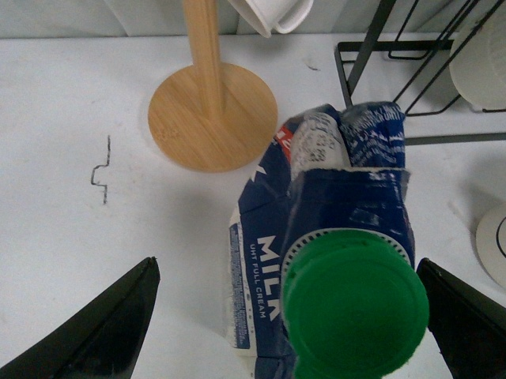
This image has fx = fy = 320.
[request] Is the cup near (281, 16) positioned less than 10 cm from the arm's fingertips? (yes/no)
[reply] no
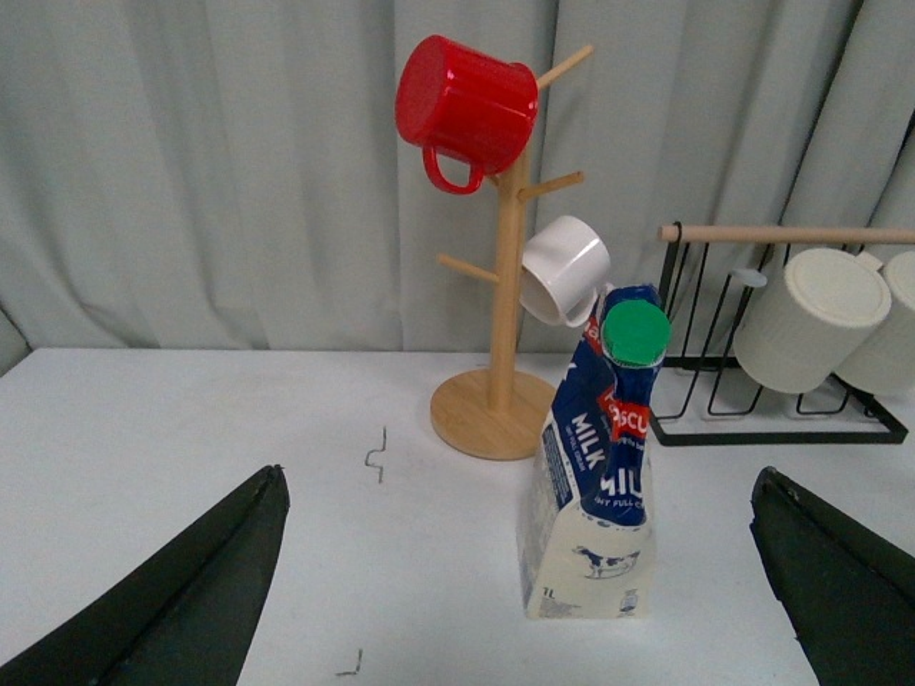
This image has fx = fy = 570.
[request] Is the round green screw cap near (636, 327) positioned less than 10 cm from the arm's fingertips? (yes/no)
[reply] no
